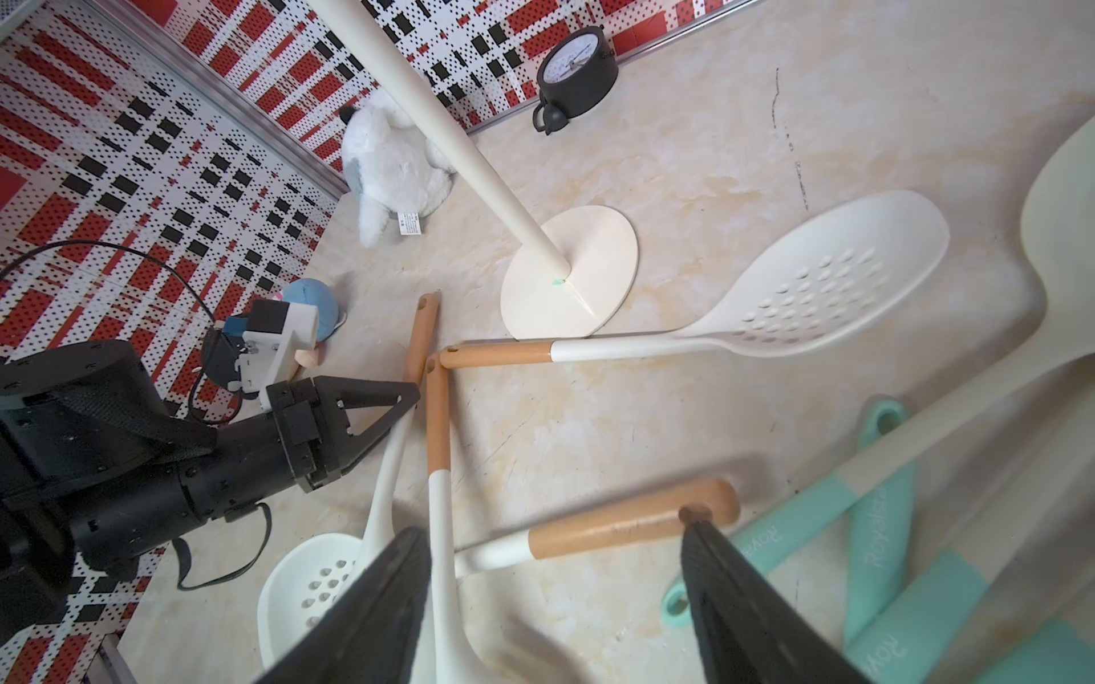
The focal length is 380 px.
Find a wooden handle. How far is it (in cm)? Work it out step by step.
Location: (640, 518)
Endpoints: (528, 539), (737, 497)
Span in the image = √((737 − 528)² + (539 − 497)²) = 213 px
Actual span ≈ 12.6 cm
Distance from the camera = focal length × actual span / span in the image = 380 × 12.6 / 213 = 22.5 cm
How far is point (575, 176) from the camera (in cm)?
40.6
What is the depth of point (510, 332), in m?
0.356
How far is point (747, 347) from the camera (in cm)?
23.1
